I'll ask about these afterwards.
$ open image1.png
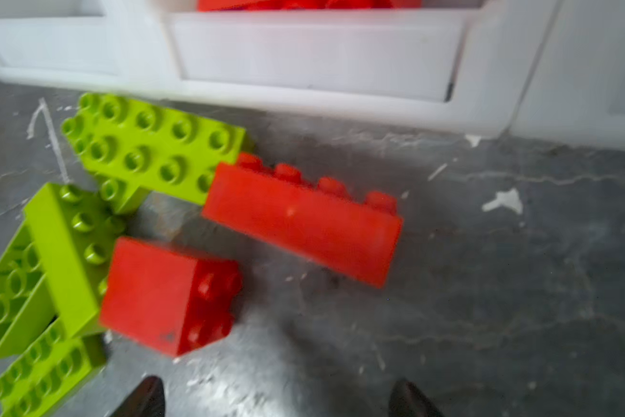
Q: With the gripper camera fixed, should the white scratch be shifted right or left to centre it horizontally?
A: Left.
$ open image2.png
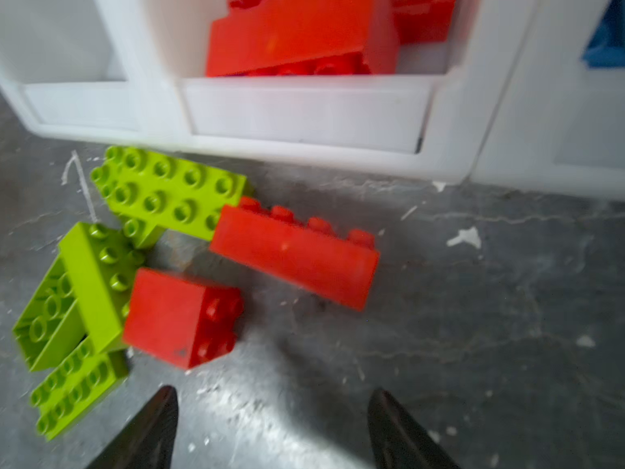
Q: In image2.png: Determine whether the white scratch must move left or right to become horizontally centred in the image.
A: Left.
